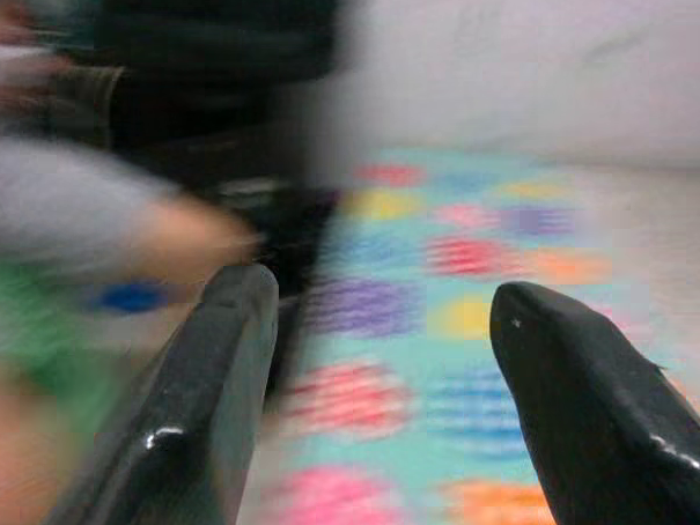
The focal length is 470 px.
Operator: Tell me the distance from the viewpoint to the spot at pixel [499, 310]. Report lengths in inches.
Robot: The camera sees the spot at pixel [499, 310] at a depth of 3.9 inches.
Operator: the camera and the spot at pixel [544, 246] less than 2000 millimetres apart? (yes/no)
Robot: Yes.
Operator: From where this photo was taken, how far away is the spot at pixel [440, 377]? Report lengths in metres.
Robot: The estimated depth of the spot at pixel [440, 377] from the camera is 0.582 metres.
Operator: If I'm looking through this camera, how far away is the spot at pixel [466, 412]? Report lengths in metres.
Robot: Relative to the camera, the spot at pixel [466, 412] sits at a depth of 0.537 metres.
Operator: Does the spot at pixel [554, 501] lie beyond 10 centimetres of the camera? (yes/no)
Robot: No.
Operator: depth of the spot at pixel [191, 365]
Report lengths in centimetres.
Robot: From the lens, the spot at pixel [191, 365] is about 6.4 centimetres away.
